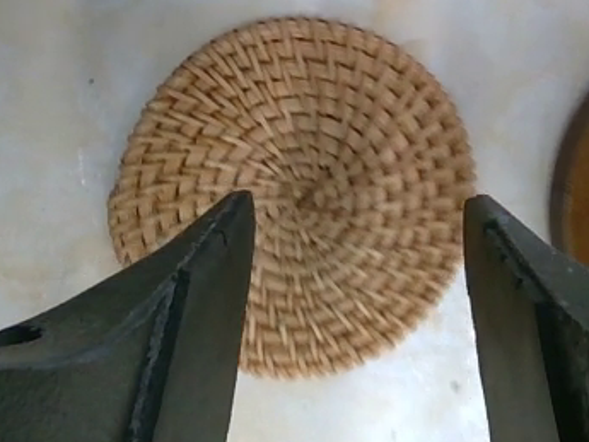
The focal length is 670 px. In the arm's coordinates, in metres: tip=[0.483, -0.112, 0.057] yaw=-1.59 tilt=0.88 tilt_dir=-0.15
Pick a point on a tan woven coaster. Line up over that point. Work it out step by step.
Tan woven coaster: pixel (309, 113)
Spot straight below the gripper: (341, 197)
Error right in the image ≈ -0.008 m
Error up in the image ≈ 0.023 m
Image right, in the arm's axes = (cos(yaw), sin(yaw)) = (cos(-1.59), sin(-1.59)) = (-0.019, -1.000)
Image up, in the arm's axes = (-sin(yaw), cos(yaw)) = (1.000, -0.019)
Move = error right × image right + error up × image up = -0.008 × (-0.019, -1.000) + 0.023 × (1.000, -0.019) = (0.023, 0.008) m
Target = tip + move = (0.483, -0.112) + (0.023, 0.008) = (0.506, -0.104) m
Distance to move = √(0.023² + 0.008²) = 0.024 m
Lined up to begin with (within 0.02 m)? 0.024 ≥ 0.02, so no
